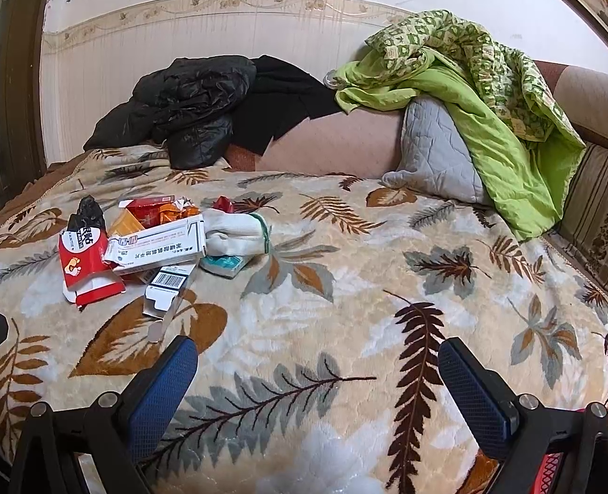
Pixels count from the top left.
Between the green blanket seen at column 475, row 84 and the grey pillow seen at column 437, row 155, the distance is 13.1 in.
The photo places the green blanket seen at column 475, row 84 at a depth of 26.1 in.
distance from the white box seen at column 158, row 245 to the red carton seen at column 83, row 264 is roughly 3.9 in
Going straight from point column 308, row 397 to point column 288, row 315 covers 3.8 in.
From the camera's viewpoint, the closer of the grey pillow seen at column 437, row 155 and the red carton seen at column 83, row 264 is the red carton.
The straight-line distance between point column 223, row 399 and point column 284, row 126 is 26.7 in.
